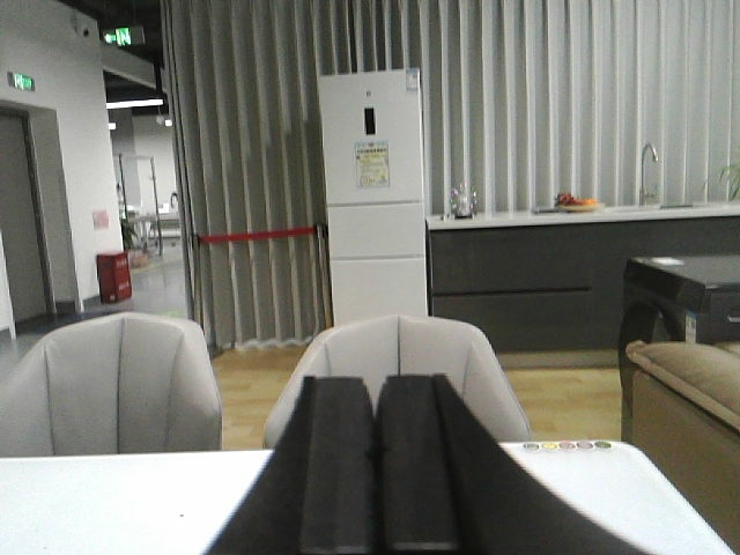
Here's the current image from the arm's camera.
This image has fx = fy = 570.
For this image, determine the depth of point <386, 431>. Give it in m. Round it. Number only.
0.10

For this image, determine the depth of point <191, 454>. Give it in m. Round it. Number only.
0.95

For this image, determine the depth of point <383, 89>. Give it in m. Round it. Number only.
3.21

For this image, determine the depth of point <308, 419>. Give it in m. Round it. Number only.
0.10

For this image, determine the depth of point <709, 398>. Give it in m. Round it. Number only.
1.34

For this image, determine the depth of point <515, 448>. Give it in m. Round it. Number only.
0.92

